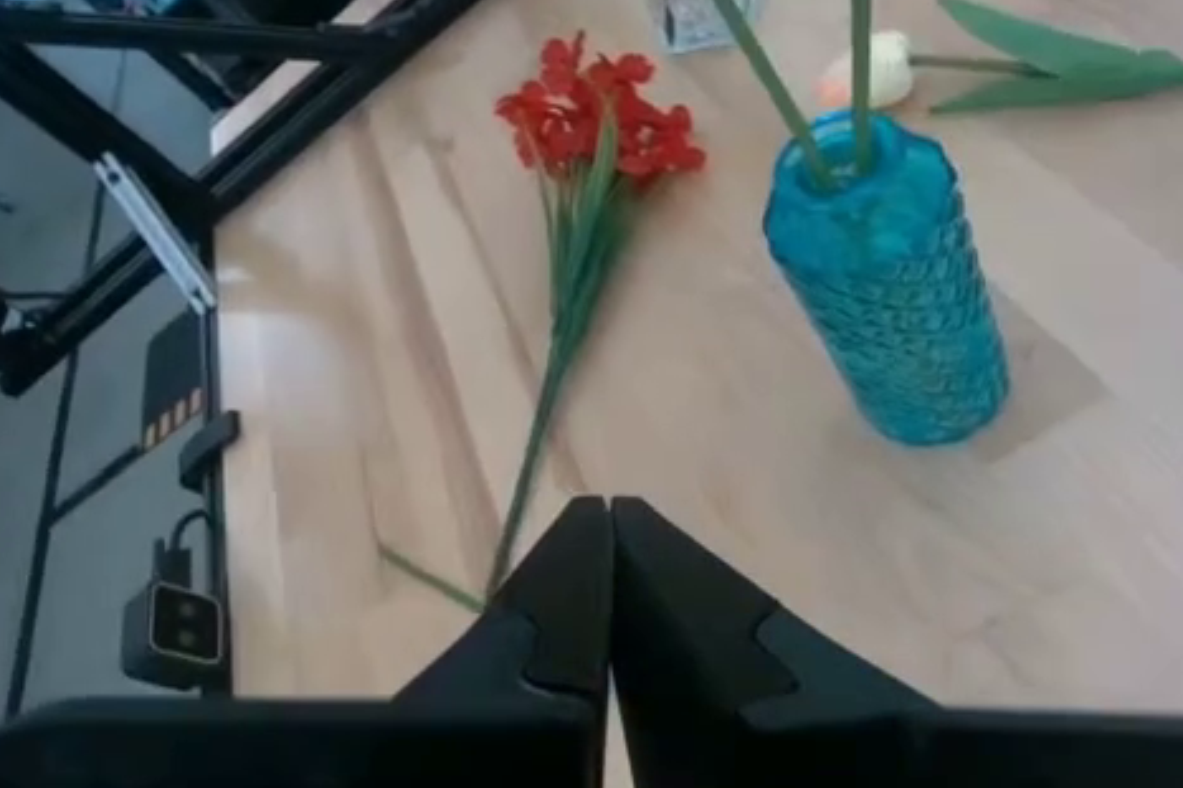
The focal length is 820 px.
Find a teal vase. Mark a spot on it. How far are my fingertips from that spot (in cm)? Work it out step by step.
Where the fingertips would meet: at (617, 526), depth ≈ 10.9 cm
Teal vase: at (872, 249), depth ≈ 22.3 cm
Ahead = object depth - fingertip depth = 22.3 - 10.9 = 11.4 cm
Right of the fingertips ≈ 8.1 cm
Down from the fingertips ≈ -5.6 cm
Straight-line distance = sqrt(ahead^2 + right^2 + down^2) = sqrt(11.4^2 + 8.1^2 + (-5.6)^2) = 15.1 cm
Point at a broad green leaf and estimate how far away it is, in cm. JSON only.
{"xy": [1042, 46], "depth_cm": 34.5}
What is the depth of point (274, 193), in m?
0.714
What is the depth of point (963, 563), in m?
0.279
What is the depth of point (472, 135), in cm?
58.5
